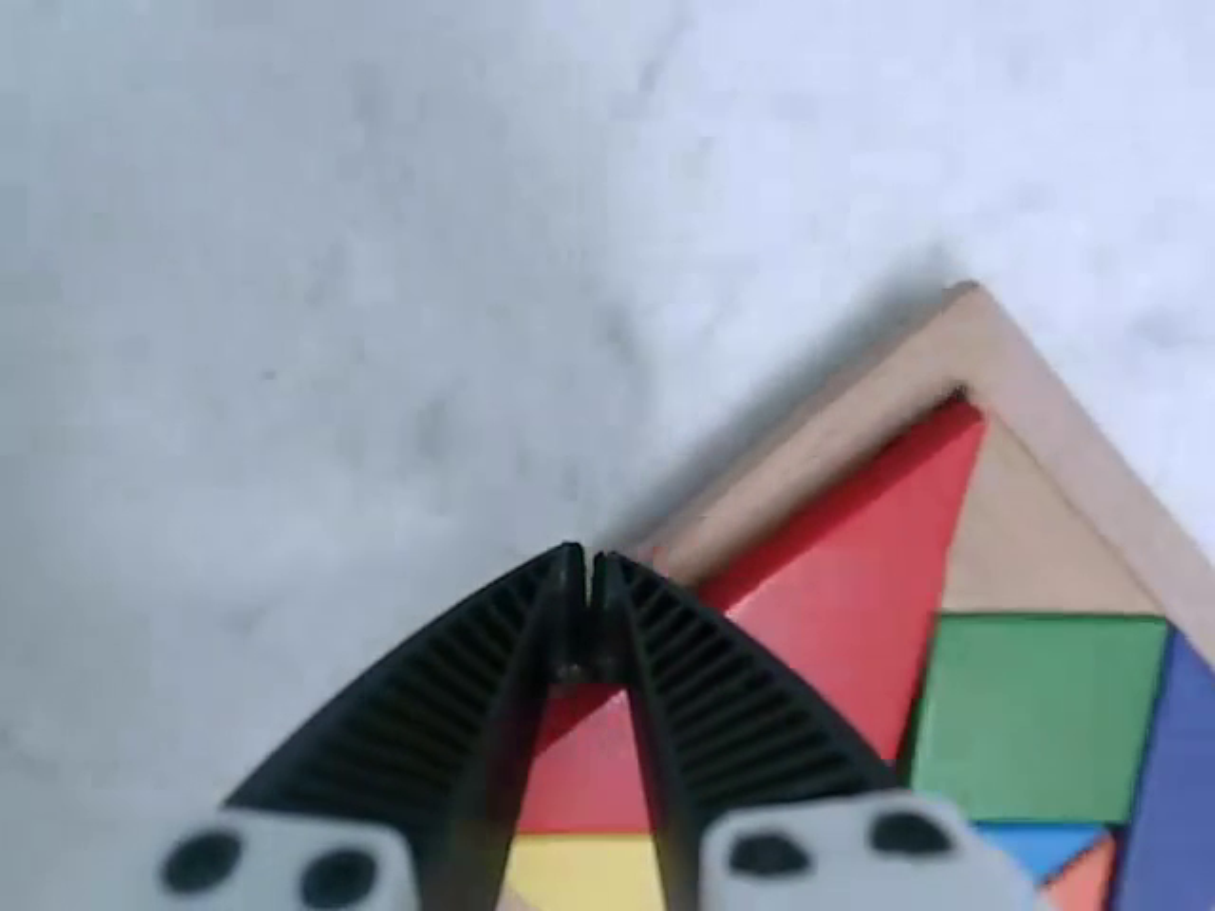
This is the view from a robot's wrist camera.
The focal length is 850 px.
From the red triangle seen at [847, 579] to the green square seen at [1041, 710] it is 40 mm.
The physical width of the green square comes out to 38 mm.
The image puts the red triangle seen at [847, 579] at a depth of 127 mm.
